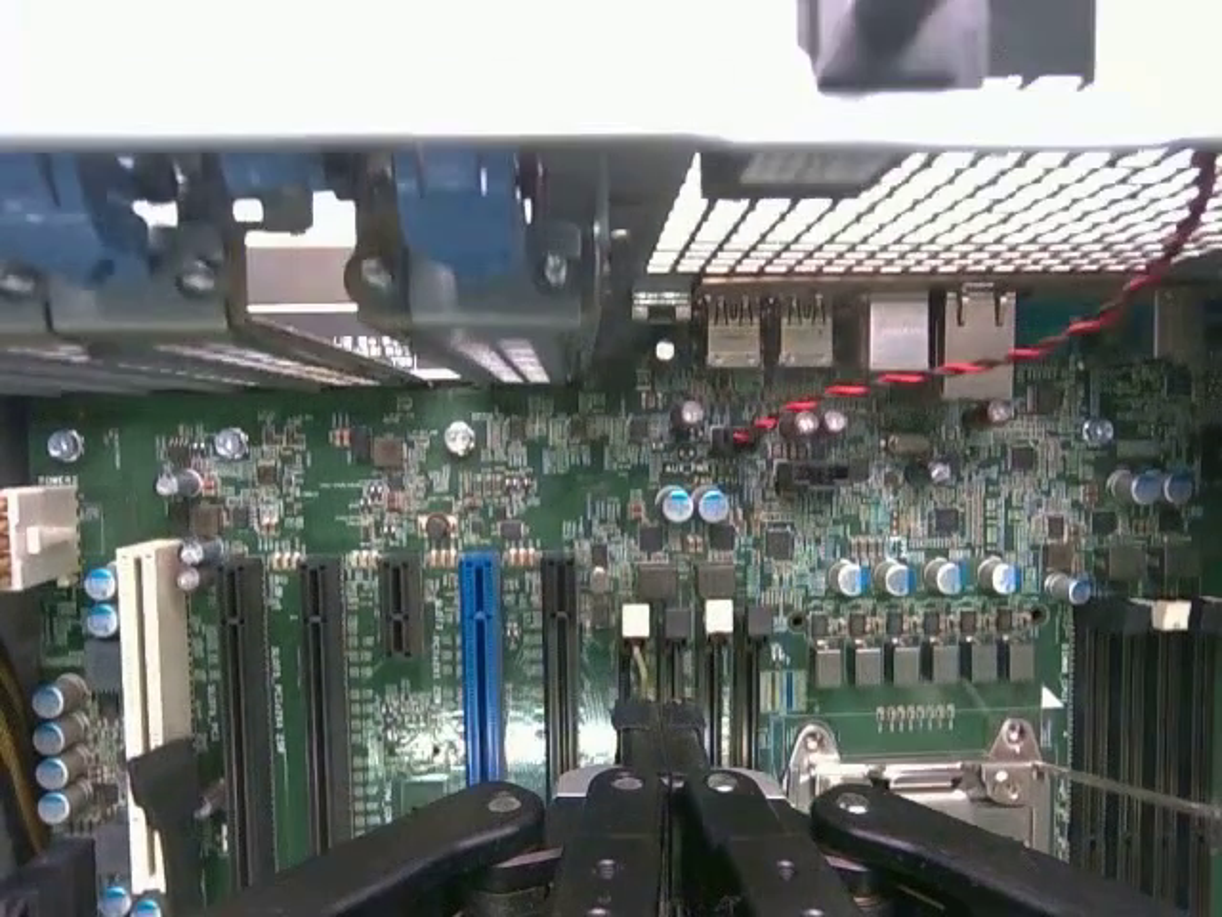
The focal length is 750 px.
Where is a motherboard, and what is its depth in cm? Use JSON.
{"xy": [422, 587], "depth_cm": 19.6}
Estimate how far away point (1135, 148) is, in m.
0.050
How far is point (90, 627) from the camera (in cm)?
18.6
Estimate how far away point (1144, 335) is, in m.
0.180
